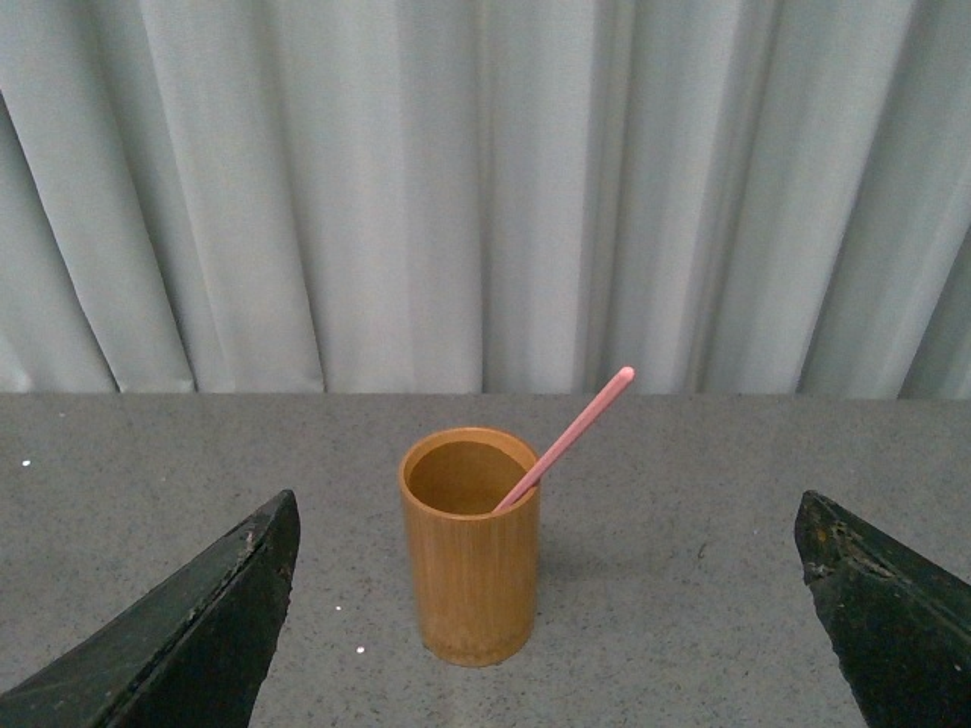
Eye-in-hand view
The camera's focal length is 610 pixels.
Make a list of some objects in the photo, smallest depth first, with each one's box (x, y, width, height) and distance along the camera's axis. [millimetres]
- pink stick: [493, 367, 141, 146]; 278 mm
- gray curtain: [0, 0, 971, 397]; 561 mm

